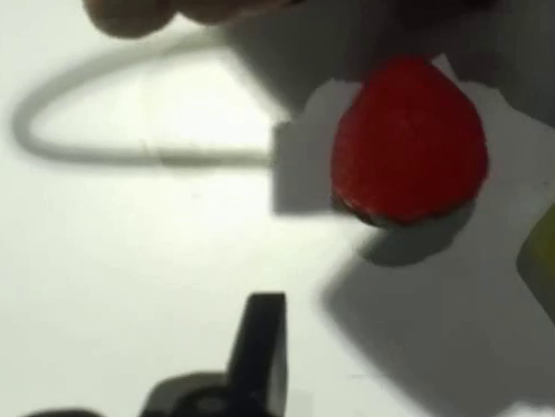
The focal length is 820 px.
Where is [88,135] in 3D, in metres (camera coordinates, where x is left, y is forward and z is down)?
(0.058, 0.263, -0.023)

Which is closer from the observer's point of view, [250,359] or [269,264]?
[250,359]

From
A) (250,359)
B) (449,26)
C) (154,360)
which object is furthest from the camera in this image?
(154,360)

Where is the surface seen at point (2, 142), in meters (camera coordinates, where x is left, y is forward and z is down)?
(0.085, 0.266, -0.021)

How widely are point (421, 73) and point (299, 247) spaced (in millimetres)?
73

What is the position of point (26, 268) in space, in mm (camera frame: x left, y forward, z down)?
(81, 276, 20)

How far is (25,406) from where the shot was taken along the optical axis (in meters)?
0.288

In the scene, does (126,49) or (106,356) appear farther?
(106,356)

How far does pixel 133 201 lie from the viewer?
0.875 ft

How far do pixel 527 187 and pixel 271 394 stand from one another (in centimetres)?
15.2

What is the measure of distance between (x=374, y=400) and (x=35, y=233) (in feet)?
0.410

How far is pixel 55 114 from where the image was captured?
26.2 centimetres

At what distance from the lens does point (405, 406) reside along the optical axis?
0.277 meters

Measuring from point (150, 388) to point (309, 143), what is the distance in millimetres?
100

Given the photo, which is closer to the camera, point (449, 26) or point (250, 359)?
point (250, 359)

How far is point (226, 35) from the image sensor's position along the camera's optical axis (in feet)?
0.823

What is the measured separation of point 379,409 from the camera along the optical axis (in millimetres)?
278

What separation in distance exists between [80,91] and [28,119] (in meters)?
0.019

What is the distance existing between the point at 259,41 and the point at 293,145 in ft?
0.109

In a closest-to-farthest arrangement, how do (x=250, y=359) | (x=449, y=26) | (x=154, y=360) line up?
(x=250, y=359)
(x=449, y=26)
(x=154, y=360)

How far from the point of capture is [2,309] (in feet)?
0.918

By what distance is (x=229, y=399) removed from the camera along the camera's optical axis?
0.117 m

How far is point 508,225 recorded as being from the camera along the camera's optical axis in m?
0.257
